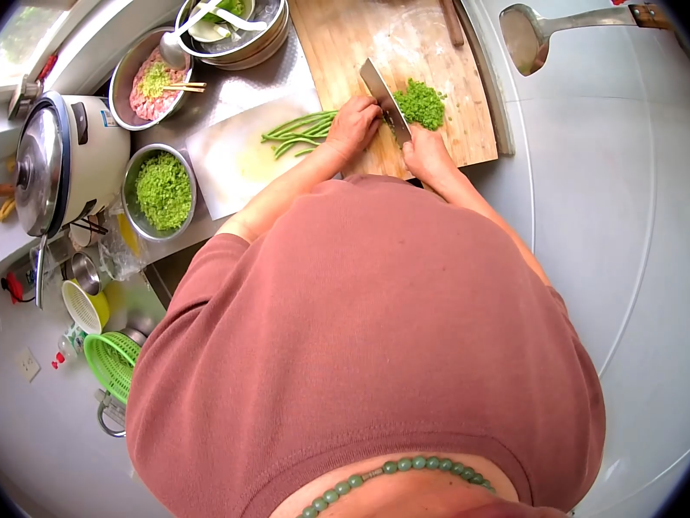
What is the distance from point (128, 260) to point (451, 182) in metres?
0.731

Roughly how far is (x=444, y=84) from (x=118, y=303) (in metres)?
1.044

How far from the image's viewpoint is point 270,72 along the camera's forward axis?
417 millimetres

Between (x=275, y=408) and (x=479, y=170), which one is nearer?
(x=275, y=408)

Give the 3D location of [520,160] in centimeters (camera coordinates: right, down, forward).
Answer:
(37.7, -21.1, 45.0)

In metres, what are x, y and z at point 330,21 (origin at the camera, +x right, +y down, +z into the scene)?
(-0.026, -0.461, 0.361)

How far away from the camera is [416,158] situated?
14.05 inches

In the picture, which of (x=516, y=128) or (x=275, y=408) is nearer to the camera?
(x=275, y=408)

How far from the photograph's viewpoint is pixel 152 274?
23.86 inches

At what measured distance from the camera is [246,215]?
314 mm

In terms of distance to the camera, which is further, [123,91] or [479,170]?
[479,170]

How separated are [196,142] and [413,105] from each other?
1.458 ft

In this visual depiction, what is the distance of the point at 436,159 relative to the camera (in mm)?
344

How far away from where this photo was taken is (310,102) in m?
0.447

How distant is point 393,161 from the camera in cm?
49.0

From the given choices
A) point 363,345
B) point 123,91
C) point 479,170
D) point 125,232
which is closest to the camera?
point 363,345

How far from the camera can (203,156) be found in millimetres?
467

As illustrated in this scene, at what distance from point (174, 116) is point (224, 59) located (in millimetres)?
208

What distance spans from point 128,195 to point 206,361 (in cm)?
54.6

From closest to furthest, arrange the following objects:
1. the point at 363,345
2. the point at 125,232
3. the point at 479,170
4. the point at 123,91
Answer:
the point at 363,345 → the point at 123,91 → the point at 125,232 → the point at 479,170

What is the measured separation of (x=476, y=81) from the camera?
419 millimetres

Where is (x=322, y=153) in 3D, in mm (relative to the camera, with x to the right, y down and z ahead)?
(-36, -170, 404)

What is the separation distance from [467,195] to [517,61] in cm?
21.2
